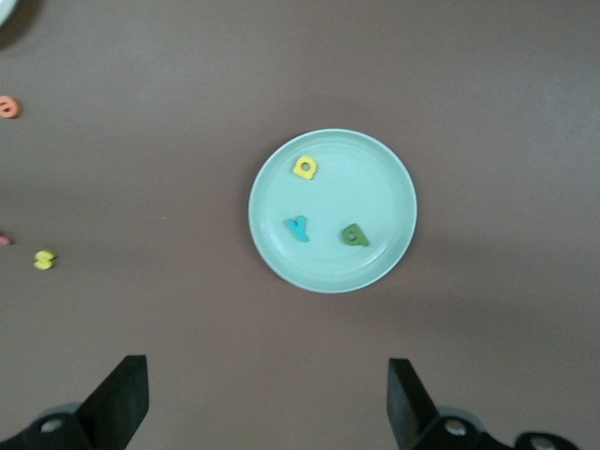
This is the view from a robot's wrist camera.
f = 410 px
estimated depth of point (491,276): 521 mm
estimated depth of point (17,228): 529 mm
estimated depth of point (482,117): 482 mm
